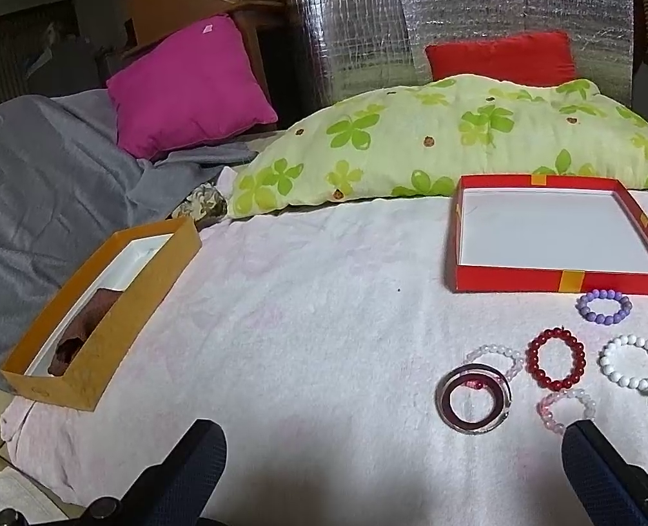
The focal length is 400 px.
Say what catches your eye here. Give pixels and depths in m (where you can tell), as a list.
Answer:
- orange box (102, 319): 0.442 m
- dark glassy bangle (473, 400)
- green floral pillow (456, 138): 0.604 m
- empty red tray (565, 281): 0.354 m
- pale pink blanket (325, 358): 0.376 m

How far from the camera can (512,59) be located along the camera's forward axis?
2.959 ft

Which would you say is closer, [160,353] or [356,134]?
[160,353]

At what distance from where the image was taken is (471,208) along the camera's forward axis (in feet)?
1.81

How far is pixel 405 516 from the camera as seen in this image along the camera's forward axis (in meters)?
0.23

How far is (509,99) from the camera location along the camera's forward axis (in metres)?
0.68

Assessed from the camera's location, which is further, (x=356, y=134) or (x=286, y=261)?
(x=356, y=134)

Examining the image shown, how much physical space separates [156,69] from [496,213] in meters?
0.88

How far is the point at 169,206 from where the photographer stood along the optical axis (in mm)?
739

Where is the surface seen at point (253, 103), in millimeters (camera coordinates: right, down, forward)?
(-178, -383, 889)

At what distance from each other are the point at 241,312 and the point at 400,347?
0.678 ft

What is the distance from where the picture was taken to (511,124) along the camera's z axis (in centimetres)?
58.5

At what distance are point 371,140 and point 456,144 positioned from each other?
0.14 m

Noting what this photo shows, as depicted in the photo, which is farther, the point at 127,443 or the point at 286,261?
the point at 286,261

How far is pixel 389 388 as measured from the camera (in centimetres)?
32.8

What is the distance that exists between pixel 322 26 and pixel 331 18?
0.04 m

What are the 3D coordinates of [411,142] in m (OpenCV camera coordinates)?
(0.138, -0.202, 0.624)

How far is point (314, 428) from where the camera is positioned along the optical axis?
0.32 metres
